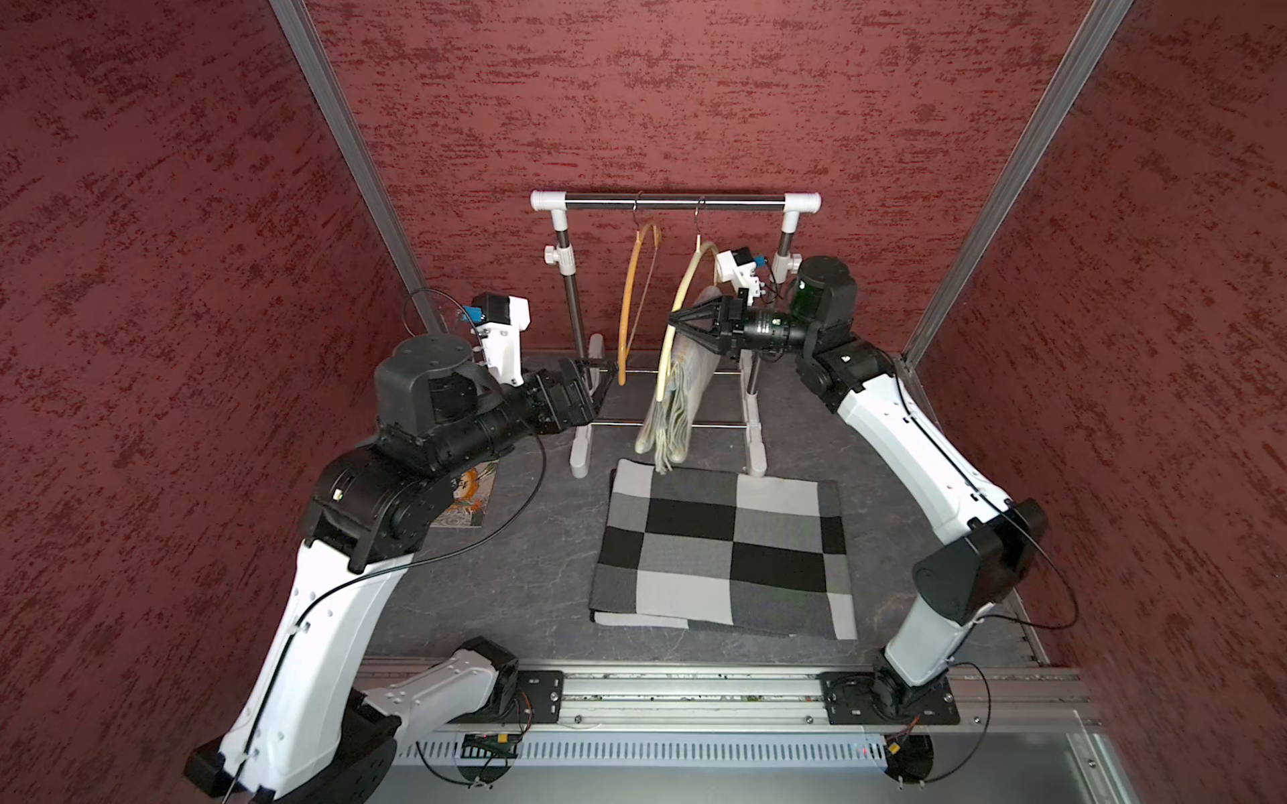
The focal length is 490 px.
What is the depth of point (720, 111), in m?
0.824
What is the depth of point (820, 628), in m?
0.813
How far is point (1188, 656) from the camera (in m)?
0.618
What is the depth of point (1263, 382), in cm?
54.2
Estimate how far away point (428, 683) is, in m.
0.543
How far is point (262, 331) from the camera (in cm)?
68.6
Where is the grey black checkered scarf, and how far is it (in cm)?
(762, 553), 89.8 cm
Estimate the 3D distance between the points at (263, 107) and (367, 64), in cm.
18.1
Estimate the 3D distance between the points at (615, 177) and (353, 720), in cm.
87.4
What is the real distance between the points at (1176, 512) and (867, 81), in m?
0.762
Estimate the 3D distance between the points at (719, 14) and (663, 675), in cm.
102.8
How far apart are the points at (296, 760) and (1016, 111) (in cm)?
124.9
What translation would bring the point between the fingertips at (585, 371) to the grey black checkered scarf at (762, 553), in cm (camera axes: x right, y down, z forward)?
27.6, 31.9, 33.8
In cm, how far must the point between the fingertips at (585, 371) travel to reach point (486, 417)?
15.0
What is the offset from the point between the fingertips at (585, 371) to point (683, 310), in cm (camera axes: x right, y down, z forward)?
11.8, -8.8, 9.5
